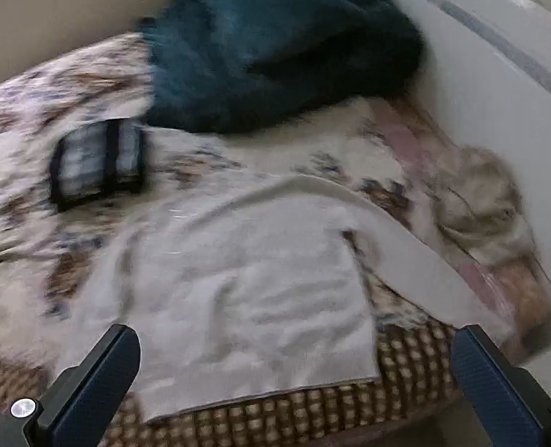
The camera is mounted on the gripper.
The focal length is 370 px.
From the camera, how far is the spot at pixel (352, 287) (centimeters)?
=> About 71.2 cm.
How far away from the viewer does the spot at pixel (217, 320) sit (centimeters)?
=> Estimated at 68.7 cm.
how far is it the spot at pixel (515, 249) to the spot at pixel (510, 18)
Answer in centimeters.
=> It comes to 55.3 cm.
